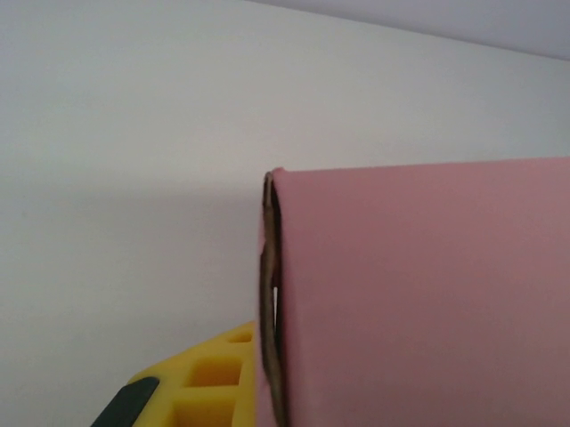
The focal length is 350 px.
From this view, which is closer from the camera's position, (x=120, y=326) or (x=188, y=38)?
(x=120, y=326)

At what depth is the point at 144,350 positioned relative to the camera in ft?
0.584

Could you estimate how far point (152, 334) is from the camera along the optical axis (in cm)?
18.3

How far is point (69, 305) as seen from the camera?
0.182 m

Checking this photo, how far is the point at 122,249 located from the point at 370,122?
25.1 cm

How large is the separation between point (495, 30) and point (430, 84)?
0.212 meters

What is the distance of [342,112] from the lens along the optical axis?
340mm

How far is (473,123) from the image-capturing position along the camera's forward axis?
1.265 ft

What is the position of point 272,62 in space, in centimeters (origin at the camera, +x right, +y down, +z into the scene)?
(-1.0, -15.7, 36.3)

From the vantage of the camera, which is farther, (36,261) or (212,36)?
(212,36)

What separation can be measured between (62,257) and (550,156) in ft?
1.539

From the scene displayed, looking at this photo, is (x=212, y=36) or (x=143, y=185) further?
(x=212, y=36)

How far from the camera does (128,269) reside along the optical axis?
7.91 inches

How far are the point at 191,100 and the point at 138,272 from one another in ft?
0.536

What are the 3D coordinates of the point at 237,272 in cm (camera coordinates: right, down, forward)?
(-2.8, 3.6, 21.6)

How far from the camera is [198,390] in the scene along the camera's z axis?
0.060 m

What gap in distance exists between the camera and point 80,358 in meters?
0.170

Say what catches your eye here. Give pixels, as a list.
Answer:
- pink panel [419,302]
